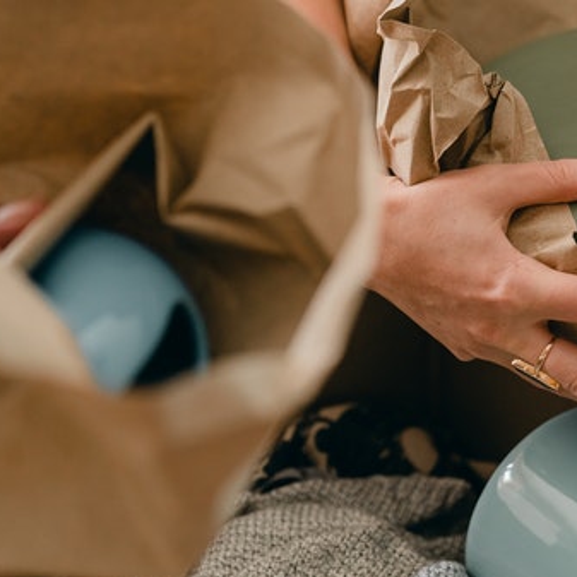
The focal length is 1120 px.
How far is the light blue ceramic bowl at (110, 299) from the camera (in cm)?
35.1
